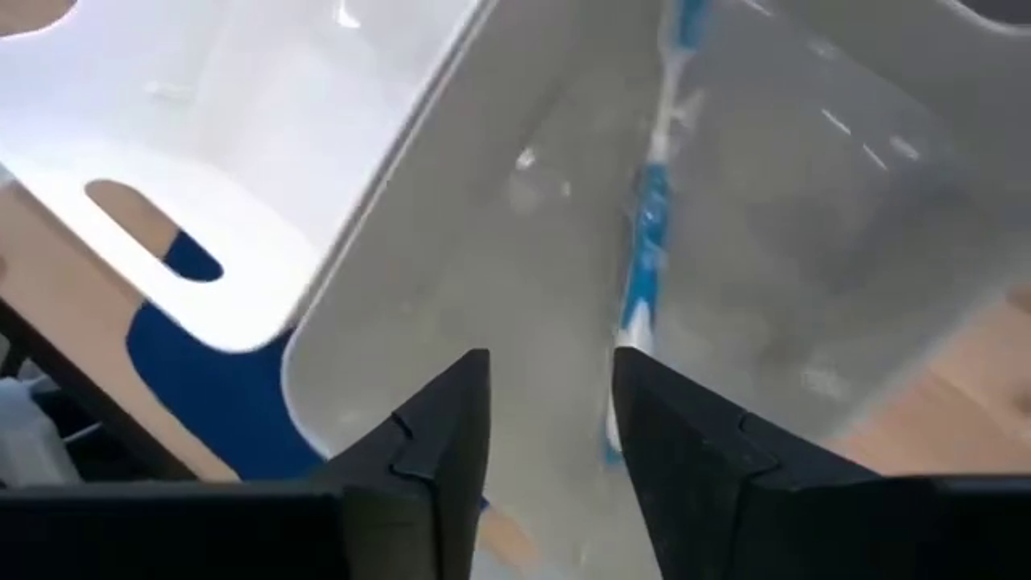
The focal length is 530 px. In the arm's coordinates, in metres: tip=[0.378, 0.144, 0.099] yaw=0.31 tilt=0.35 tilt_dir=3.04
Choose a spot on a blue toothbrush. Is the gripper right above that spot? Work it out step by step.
Blue toothbrush: pixel (641, 263)
Spot straight below the gripper: (622, 284)
Offset right in the picture: about 0.007 m
Offset up in the picture: about 0.008 m
Picture right, in the arm's axes = (cos(yaw), sin(yaw)) = (cos(0.31), sin(0.31)) = (0.952, 0.305)
Picture up, in the arm's axes = (-sin(yaw), cos(yaw)) = (-0.305, 0.952)
Move = offset right * picture right + offset up * picture up = 0.007 * (0.952, 0.305) + 0.008 * (-0.305, 0.952) = (0.004, 0.010) m
Goal = tip + move = (0.378, 0.144) + (0.004, 0.010) = (0.382, 0.154) m
Distance to move = sqrt(0.004^2 + 0.010^2) = 0.011 m
Lined up (within 0.02 m)? 0.011 < 0.02, so yes
